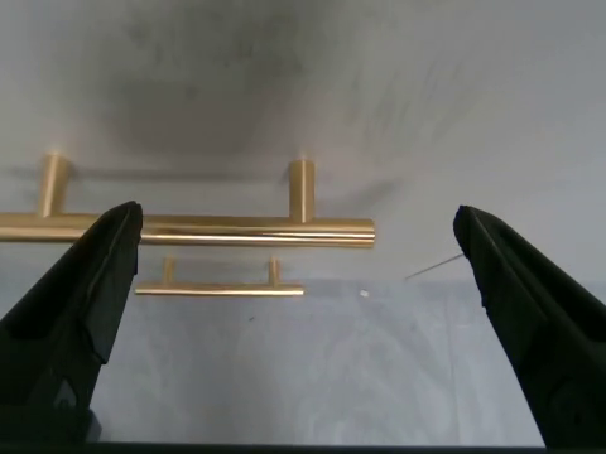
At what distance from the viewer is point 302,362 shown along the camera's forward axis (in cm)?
55.9

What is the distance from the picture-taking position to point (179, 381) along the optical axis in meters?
0.538

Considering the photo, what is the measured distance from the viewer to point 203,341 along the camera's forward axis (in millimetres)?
555

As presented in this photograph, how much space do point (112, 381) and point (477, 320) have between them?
0.504 m

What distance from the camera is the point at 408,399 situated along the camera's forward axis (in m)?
0.557

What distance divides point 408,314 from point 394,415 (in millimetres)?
133

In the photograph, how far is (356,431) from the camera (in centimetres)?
54.1

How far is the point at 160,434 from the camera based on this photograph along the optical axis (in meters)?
0.517

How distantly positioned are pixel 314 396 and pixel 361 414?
6.4cm

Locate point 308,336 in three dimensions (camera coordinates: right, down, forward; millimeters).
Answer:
(6, 150, 569)

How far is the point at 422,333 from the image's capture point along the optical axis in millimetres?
583

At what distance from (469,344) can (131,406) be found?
1.510ft

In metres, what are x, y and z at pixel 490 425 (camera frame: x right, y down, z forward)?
(0.243, 0.260, 0.556)

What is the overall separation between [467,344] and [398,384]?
0.112m

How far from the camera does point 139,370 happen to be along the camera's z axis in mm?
537

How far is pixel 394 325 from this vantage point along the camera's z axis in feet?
1.911

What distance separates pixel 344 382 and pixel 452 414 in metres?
0.147

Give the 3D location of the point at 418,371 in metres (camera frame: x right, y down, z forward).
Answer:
(0.154, 0.194, 0.568)
